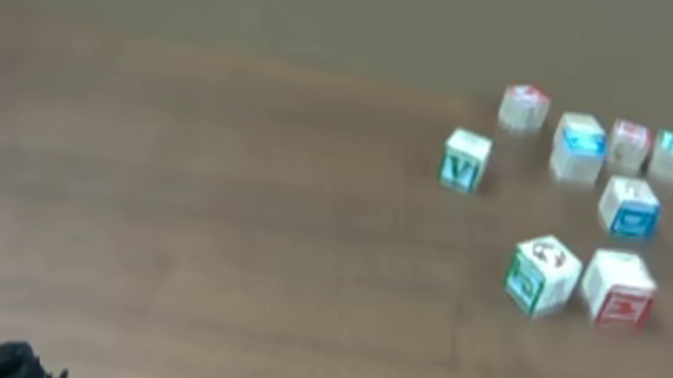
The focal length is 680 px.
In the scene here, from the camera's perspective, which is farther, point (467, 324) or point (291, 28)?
point (291, 28)

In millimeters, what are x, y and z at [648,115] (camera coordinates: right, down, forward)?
(305, -71, 640)

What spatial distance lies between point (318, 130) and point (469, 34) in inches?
6.99

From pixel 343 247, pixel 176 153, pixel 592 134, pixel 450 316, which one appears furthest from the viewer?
pixel 592 134

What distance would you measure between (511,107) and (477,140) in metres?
0.109

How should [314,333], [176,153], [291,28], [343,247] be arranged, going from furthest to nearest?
[291,28], [176,153], [343,247], [314,333]

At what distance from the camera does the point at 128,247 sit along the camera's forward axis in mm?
396

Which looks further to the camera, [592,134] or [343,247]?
[592,134]

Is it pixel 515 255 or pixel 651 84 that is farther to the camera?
pixel 651 84

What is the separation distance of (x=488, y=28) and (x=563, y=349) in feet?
1.049

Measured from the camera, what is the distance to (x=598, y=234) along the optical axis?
0.484 metres

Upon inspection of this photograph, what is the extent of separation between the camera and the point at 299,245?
42.2 cm

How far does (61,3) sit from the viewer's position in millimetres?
617

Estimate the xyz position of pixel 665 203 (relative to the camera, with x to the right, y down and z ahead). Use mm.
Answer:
(268, 12, 538)

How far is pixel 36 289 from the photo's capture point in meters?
0.359

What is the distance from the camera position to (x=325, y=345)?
14.15 inches

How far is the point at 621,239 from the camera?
0.485m

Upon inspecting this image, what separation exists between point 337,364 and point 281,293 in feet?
0.182

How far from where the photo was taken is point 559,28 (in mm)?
596

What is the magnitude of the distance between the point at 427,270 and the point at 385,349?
0.244ft

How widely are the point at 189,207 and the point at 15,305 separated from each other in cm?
11.7

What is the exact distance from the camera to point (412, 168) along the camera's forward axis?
1.696ft

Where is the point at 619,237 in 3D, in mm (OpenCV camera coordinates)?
(207, 35, 487)
